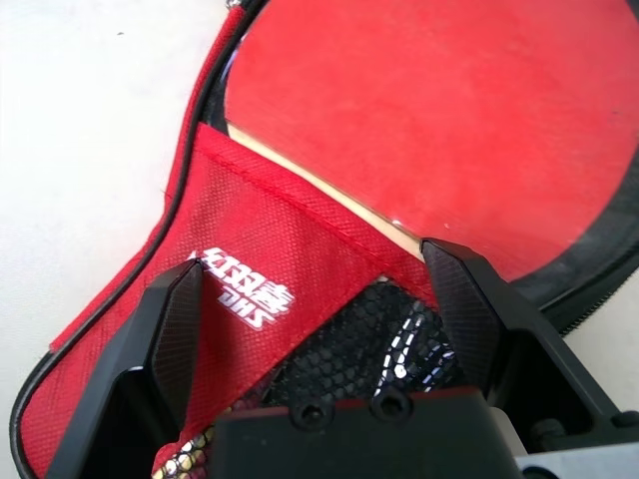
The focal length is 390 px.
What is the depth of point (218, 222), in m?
0.135
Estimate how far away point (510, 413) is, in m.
0.089
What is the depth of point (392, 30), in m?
0.160
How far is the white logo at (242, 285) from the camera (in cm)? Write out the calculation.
Physical size ≈ 1.5 cm
Edges: (229, 310), (252, 270)
Size in the image = √((252 - 229)² + (310 - 270)²) = 46 px
Distance = focal length · physical size / size in the image = 390 · 1.5 / 46 = 12.7 cm
